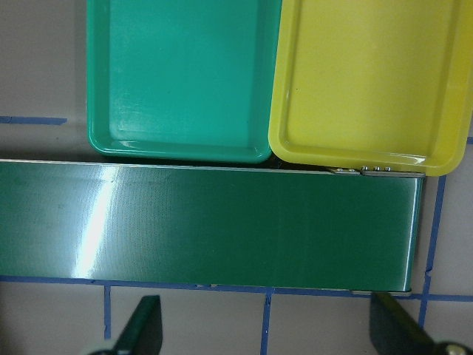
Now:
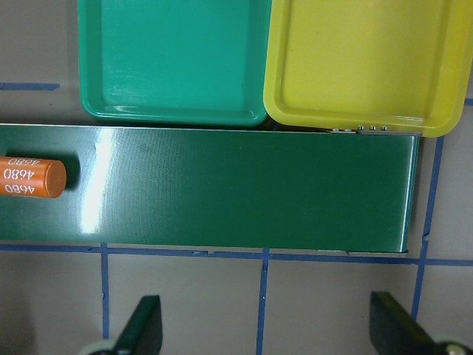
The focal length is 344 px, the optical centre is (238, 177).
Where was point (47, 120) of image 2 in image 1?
[53, 154]
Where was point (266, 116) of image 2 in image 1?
[271, 153]
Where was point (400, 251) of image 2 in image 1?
[404, 290]
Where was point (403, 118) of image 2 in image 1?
[406, 156]
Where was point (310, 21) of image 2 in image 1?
[314, 61]
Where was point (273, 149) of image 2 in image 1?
[278, 189]
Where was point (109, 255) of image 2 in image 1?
[111, 287]
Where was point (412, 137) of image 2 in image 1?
[415, 179]
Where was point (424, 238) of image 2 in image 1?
[427, 274]
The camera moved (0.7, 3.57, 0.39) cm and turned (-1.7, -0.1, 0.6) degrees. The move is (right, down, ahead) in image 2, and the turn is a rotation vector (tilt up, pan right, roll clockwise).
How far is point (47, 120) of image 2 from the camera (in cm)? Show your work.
In image 1: (53, 154)
Lens distortion: small
With the camera's turn undone = (53, 154) rotated by (1.7, 0.1, -0.6) degrees = (53, 146)
Parallax in y = 146 - 120 = 26 px
Pixels from centre = 146 - 177 = -31 px
Depth = (focal length * move down - pixels from centre * move ahead) / parallax = (344 * 3.57 - (-31) * 0.39) / 26 = (1228.08 - (-12.09)) / 26 = 1240.17 / 26 = 47.7 cm
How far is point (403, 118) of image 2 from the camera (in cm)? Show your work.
In image 1: (406, 156)
Lens distortion: small
With the camera's turn undone = (406, 156) rotated by (1.7, 0.1, -0.6) degrees = (407, 144)
Parallax in y = 144 - 118 = 26 px
Pixels from centre = 144 - 177 = -33 px
Depth = (focal length * move down - pixels from centre * move ahead) / parallax = (344 * 3.57 - (-33) * 0.39) / 26 = (1228.08 - (-12.87)) / 26 = 1240.95 / 26 = 47.7 cm
